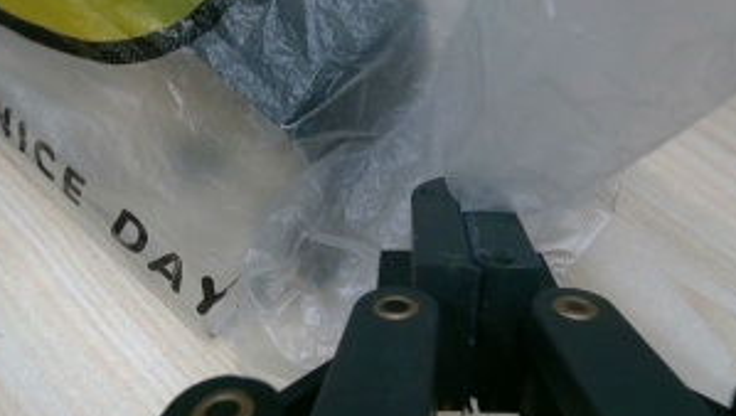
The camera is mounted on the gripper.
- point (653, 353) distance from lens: 6 centimeters.
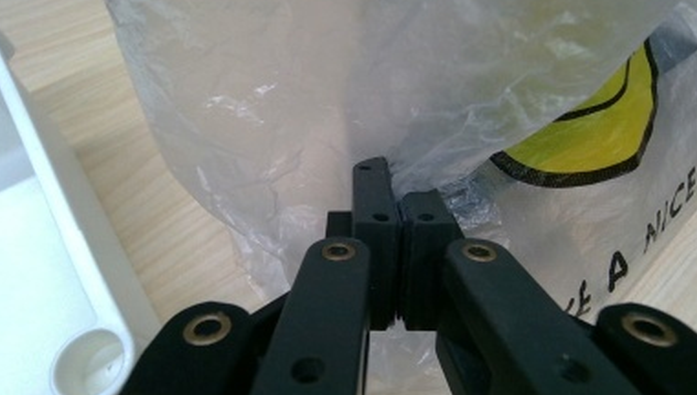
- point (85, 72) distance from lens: 26 centimeters.
